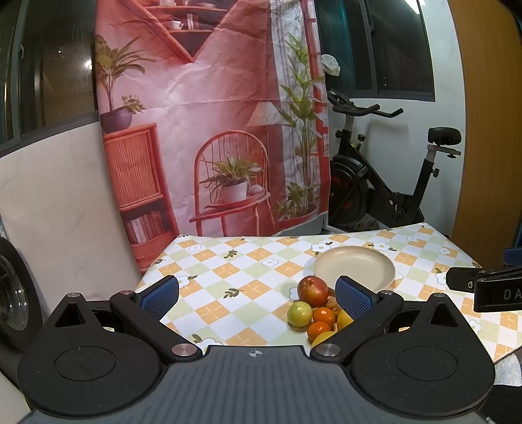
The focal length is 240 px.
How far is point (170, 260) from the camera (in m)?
0.67
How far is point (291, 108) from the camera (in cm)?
120.7
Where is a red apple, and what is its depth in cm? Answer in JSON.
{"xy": [312, 290], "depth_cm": 43.2}
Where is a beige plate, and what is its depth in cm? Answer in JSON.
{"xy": [368, 267], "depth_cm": 54.6}
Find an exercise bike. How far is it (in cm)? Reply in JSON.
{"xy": [358, 190], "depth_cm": 148.6}
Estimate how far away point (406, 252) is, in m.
0.58
